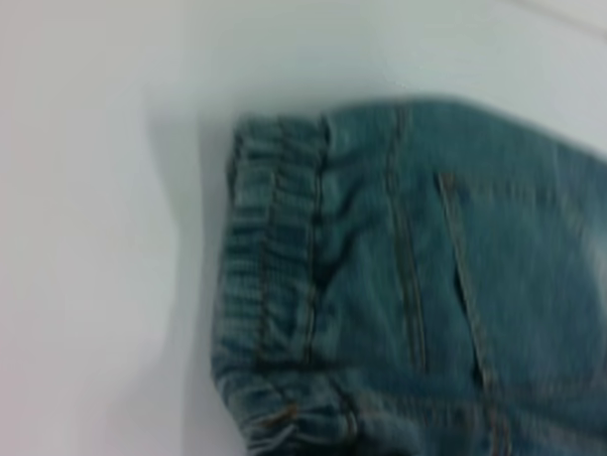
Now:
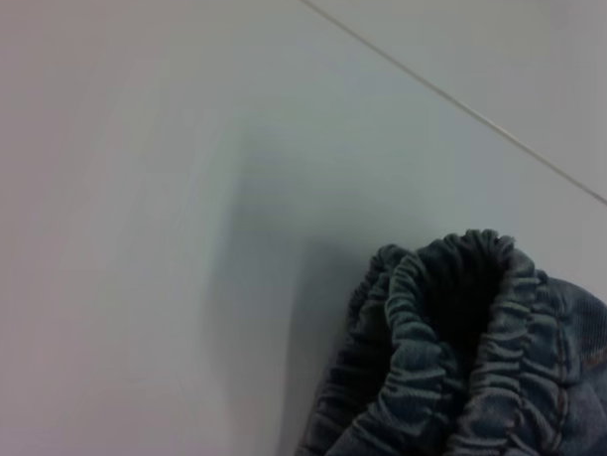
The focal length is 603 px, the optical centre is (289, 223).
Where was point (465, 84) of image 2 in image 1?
out of view
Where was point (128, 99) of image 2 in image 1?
out of view
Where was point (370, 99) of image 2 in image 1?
out of view
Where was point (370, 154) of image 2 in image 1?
[232, 25]
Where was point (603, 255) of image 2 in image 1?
[487, 66]
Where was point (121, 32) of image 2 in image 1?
out of view
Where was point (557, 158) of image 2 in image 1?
out of view
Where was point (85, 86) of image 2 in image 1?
out of view
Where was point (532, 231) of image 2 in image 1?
[410, 62]
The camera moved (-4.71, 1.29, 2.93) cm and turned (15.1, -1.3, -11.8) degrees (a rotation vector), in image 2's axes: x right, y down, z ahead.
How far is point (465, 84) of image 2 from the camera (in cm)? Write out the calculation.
Same point in image 1: out of view, so can't triangulate
Depth by eye ≈ 36.5 cm
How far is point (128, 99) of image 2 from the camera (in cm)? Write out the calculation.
Same point in image 1: out of view, so can't triangulate
Depth by eye ≈ 21.8 cm
